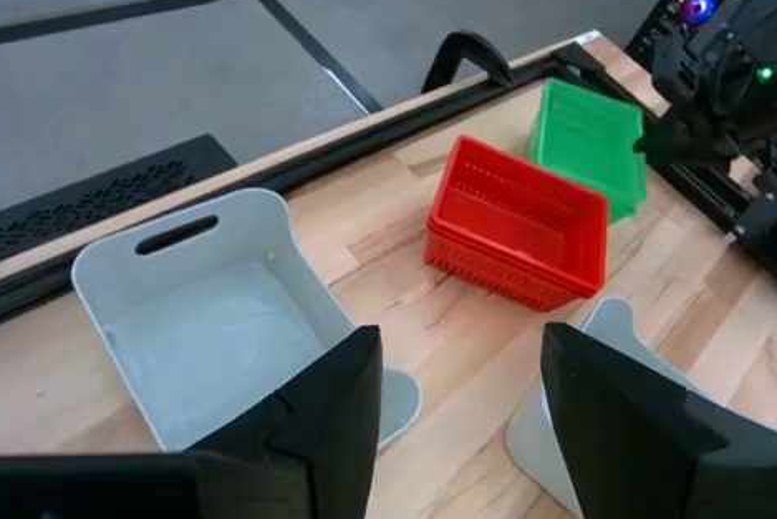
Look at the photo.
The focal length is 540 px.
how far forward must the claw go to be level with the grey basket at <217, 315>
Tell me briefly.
The grey basket at <217, 315>: 26.0 cm.
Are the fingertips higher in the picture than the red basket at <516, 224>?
No.
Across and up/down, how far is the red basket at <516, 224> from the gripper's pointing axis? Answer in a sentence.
The sideways and vertical offset from the gripper's axis to the red basket at <516, 224> is 9.2 cm to the right and 9.8 cm down.
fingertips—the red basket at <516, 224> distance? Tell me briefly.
44.1 cm.
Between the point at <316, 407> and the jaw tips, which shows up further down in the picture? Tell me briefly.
The point at <316, 407> is further down in the picture.
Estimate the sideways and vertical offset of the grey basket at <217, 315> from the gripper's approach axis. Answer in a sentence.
Shift 15.5 cm to the left and 12.1 cm down.
